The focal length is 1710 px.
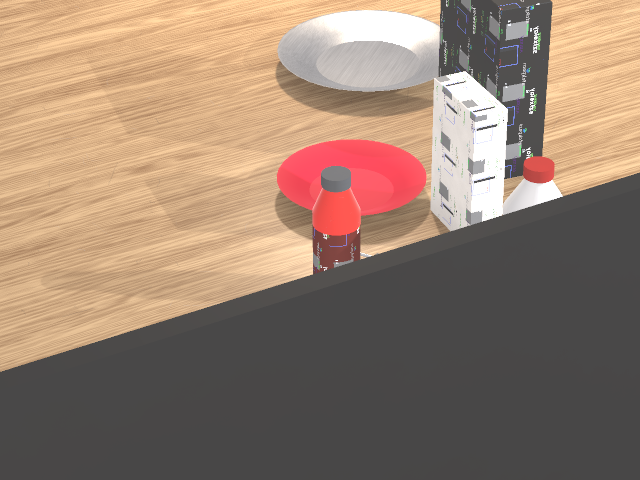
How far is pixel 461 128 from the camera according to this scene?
178.0 centimetres

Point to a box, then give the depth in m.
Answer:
[503,63], 1.875 m

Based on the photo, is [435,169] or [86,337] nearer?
[86,337]

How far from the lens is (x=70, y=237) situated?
186.7 cm

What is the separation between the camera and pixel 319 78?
2.157m

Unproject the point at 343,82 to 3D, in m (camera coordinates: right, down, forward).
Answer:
(0.030, -0.199, 2.156)

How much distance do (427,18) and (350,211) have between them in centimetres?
68.5

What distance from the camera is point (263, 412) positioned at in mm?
1296

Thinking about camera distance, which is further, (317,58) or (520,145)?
(317,58)

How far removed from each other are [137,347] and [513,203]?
1.892 ft

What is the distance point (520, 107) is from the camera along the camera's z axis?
191.4cm

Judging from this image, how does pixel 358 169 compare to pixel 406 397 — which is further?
pixel 358 169

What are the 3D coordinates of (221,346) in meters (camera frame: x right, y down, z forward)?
(-0.072, 0.078, 1.244)

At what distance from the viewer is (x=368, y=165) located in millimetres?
1977

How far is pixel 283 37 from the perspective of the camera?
2.219 meters

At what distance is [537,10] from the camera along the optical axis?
185.4cm

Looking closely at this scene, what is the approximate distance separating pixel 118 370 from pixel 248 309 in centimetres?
10.6

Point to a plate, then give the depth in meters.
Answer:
[363,50], 2.231 meters

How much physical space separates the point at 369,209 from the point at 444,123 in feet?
0.477
